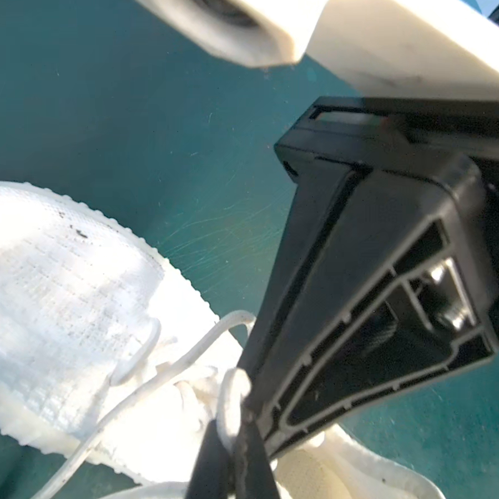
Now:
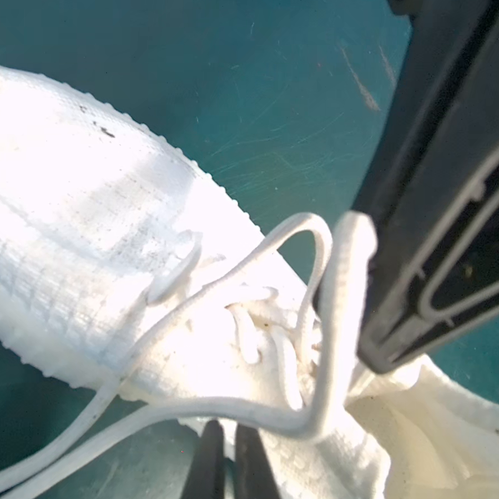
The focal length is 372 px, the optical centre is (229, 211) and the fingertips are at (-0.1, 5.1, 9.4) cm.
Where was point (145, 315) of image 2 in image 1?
[108, 394]
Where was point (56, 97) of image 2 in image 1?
[40, 206]
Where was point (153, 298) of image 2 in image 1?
[116, 381]
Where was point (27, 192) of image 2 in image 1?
[14, 292]
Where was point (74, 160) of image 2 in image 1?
[53, 260]
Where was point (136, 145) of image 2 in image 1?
[105, 241]
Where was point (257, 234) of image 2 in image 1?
[206, 311]
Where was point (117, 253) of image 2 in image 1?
[86, 337]
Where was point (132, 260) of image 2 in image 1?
[98, 342]
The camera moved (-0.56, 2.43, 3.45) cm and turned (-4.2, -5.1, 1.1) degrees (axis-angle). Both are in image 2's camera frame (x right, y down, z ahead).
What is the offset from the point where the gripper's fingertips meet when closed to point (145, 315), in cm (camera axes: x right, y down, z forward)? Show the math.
Same point in image 1: (108, 394)
Lens distortion: small, but non-square pixels can throw off triangulation
Depth by eye: about 11.1 cm
Right of the camera: about -2.5 cm
Down from the camera: about 2.9 cm
Offset = (right, down, depth) - fingertips = (-2.5, 2.9, 11.1) - (-0.1, 5.1, 9.4) = (-2.4, -2.2, 1.7) cm
Between the fingers? no
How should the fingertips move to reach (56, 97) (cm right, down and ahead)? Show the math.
Same point in image 1: (40, 206)
Lens distortion: small, but non-square pixels can throw off triangulation
Depth by eye: about 12.7 cm
Right of the camera: about -5.9 cm
Down from the camera: about -3.7 cm
Offset = (right, down, depth) - fingertips = (-5.9, -3.7, 12.7) - (-0.1, 5.1, 9.4) = (-5.8, -8.8, 3.3) cm
Between the fingers? no
